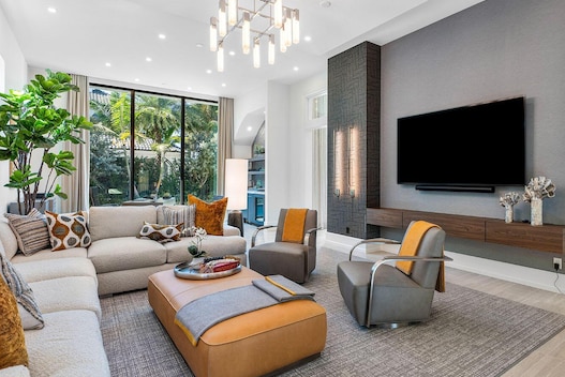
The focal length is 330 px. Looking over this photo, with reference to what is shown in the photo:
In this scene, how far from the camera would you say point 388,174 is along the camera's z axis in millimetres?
5099

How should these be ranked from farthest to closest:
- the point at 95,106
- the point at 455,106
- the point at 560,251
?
the point at 95,106 > the point at 455,106 > the point at 560,251

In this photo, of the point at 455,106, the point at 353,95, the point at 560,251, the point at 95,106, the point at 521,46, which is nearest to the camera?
the point at 560,251

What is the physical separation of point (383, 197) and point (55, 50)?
19.8 feet

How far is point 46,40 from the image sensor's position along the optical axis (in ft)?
17.1

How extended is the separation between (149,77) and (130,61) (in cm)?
92

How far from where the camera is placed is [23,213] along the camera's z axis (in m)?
4.58

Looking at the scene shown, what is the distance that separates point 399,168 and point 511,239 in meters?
1.85

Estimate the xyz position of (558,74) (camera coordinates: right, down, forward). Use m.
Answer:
(2.89, -1.20, 3.23)

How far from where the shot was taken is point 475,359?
2.11m

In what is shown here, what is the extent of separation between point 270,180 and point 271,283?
4.89 m

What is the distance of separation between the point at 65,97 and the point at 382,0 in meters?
6.41

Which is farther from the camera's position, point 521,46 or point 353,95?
point 353,95

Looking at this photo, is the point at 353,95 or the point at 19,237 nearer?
the point at 19,237

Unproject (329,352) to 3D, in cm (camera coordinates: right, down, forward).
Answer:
(32, 110, 222)

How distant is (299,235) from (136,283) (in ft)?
6.00

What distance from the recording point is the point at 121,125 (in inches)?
299

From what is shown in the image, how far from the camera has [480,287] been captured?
3460 millimetres

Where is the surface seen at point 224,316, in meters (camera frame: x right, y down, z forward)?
(-0.32, 0.72, 1.89)

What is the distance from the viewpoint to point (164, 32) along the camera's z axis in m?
4.93

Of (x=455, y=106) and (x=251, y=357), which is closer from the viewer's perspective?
(x=251, y=357)

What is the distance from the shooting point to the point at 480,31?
388 centimetres

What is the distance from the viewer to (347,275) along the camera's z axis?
106 inches
